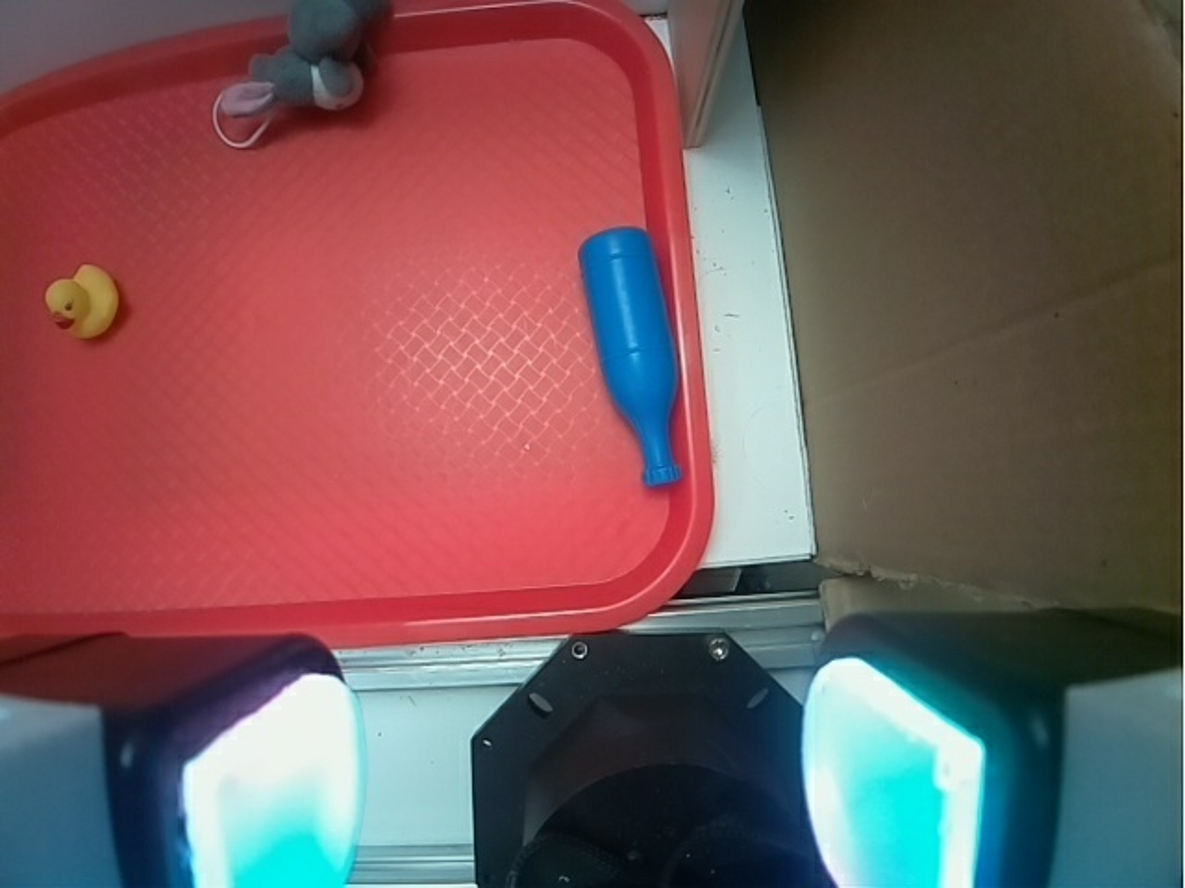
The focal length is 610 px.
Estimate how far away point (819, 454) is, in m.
0.277
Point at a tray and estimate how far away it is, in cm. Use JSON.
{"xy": [558, 600], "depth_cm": 28.0}
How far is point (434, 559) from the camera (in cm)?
28.5
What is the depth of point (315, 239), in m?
0.292
